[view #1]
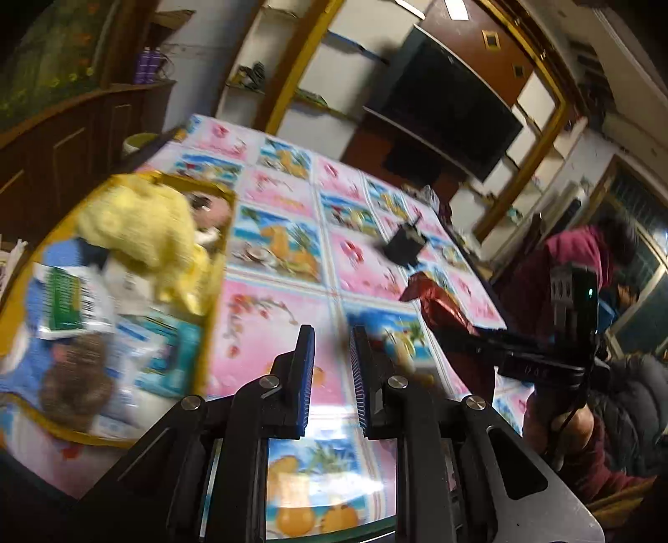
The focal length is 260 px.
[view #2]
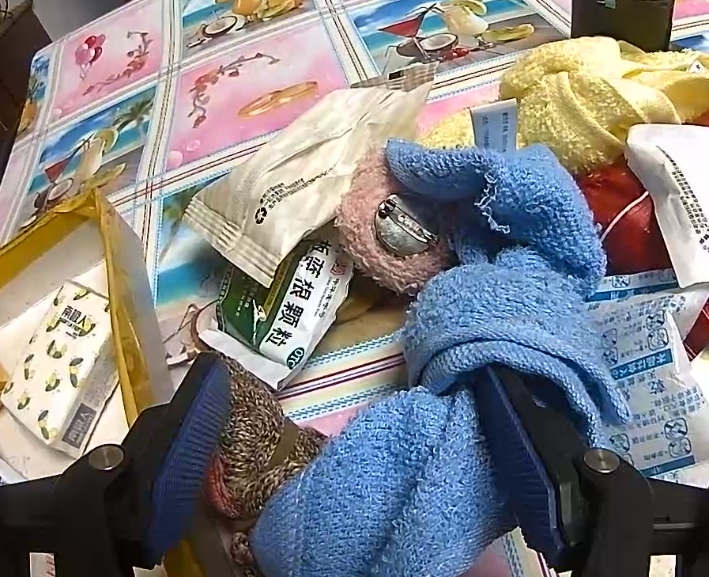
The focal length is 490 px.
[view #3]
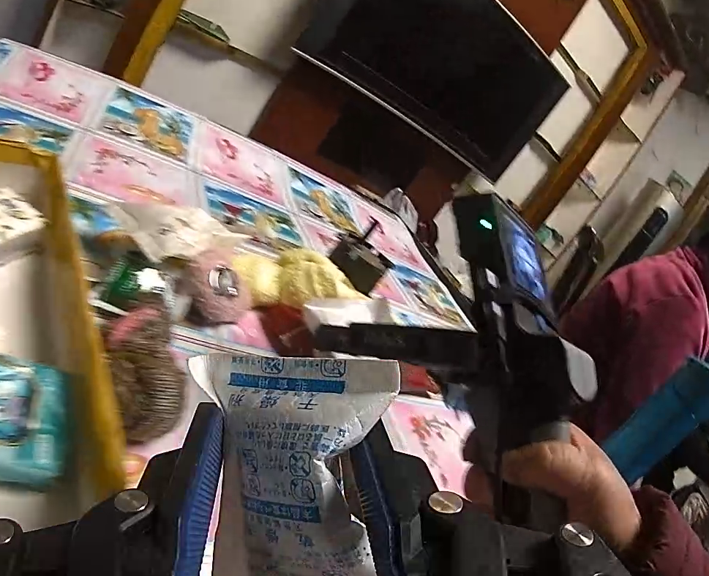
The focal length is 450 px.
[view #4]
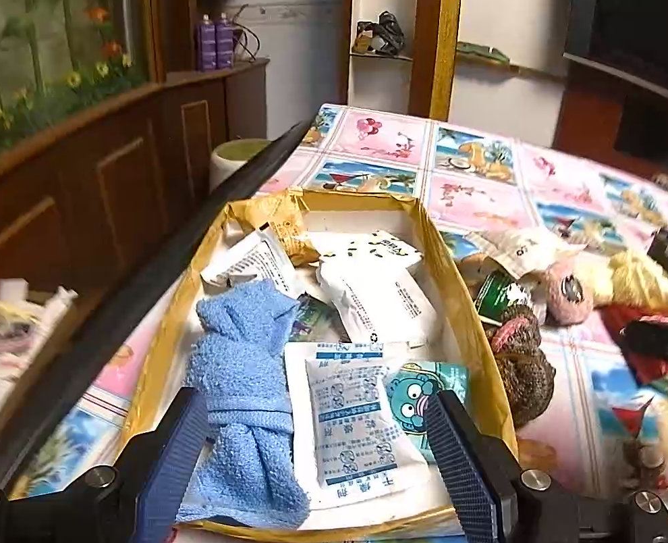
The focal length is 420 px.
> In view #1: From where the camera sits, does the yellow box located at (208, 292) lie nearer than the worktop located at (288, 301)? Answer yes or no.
yes
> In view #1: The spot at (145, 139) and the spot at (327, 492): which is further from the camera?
spot at (145, 139)
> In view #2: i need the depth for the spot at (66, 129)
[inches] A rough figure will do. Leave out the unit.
14
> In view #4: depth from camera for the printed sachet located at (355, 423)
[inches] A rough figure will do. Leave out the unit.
7
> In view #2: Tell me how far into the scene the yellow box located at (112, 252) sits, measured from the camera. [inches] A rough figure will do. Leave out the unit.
8
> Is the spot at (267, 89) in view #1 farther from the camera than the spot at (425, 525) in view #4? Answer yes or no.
yes
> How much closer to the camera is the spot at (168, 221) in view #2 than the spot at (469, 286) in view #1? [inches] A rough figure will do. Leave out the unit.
11
